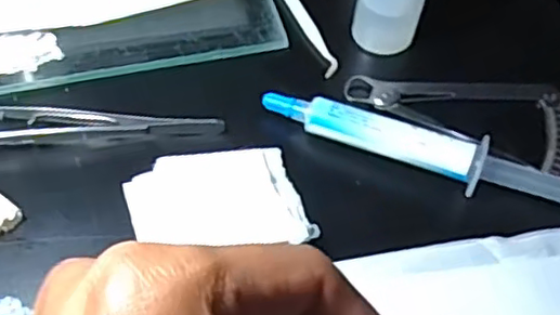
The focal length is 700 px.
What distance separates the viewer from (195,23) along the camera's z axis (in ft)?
1.185

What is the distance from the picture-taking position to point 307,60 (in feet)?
1.157

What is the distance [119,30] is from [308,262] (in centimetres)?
22.9

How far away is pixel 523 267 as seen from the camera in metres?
0.281

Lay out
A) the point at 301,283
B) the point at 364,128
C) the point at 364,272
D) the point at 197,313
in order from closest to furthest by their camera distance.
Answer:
the point at 197,313 < the point at 301,283 < the point at 364,272 < the point at 364,128

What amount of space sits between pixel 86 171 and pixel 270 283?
0.173m

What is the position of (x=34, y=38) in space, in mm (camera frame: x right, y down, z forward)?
(-125, -61, 346)

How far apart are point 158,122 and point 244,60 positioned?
0.190 ft

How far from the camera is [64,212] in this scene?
29.2cm

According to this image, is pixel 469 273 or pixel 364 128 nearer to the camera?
pixel 469 273

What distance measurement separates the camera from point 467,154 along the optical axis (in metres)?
0.305

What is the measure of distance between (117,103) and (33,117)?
0.129 ft

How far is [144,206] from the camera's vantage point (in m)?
0.290

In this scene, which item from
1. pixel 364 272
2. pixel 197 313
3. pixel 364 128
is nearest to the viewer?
pixel 197 313

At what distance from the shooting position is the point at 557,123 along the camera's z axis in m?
0.336

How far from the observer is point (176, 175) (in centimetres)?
29.4

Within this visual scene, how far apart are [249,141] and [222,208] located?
0.130 ft

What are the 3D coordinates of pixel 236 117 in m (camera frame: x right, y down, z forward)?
(-0.020, -0.019, 0.324)

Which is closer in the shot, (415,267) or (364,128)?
(415,267)

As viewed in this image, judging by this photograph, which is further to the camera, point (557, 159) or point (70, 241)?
point (557, 159)

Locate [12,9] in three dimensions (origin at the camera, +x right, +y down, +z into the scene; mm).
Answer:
(-138, -77, 350)

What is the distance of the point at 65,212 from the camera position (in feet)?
0.960

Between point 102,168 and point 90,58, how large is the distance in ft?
0.220
